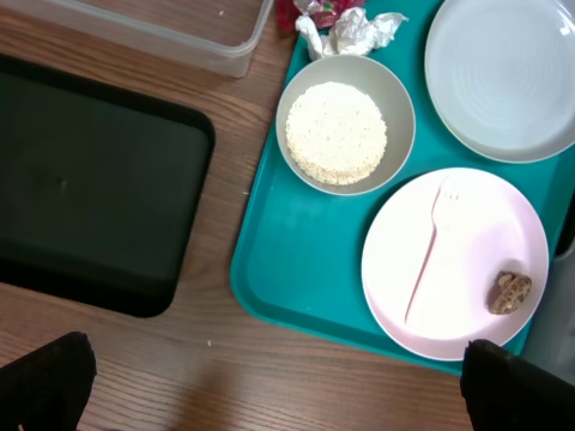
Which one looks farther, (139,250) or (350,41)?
(139,250)

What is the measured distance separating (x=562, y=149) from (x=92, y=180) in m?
0.450

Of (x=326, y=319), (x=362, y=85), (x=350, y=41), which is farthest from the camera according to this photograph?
(x=326, y=319)

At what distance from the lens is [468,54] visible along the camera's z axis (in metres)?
0.380

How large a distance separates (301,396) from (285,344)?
5.7 cm

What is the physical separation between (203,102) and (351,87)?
14.0 cm

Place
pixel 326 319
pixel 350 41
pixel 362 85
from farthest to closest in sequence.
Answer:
pixel 326 319 → pixel 362 85 → pixel 350 41

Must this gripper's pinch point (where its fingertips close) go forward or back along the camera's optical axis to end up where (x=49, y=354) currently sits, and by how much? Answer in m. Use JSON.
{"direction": "back", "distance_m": 0.018}

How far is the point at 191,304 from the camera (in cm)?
37.6

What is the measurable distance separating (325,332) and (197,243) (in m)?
0.149

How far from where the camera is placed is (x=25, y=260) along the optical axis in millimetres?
358

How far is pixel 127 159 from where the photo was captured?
1.185ft

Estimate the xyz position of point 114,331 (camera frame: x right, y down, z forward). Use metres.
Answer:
(-0.168, 0.112, 0.372)

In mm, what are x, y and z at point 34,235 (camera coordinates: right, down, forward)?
(-238, 19, 358)

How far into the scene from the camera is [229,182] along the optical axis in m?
0.374

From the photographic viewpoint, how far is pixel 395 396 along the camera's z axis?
39.9 cm

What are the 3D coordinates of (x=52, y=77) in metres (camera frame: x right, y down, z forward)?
(-0.216, -0.127, 0.350)

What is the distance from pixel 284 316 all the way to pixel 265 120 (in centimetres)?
18.9

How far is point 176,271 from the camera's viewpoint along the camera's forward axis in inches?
14.58

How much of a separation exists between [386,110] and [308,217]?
12.2 cm

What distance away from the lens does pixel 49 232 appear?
1.177 feet

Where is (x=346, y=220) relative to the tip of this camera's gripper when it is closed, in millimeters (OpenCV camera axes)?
(60, -29, 286)

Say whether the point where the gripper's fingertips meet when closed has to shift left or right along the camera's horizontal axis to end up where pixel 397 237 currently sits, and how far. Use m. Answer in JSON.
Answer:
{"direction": "right", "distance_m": 0.110}

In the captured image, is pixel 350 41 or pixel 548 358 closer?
pixel 350 41

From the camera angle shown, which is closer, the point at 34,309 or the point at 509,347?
the point at 34,309

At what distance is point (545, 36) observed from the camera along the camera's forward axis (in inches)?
15.18

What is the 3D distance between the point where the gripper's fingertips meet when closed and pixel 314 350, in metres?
0.312
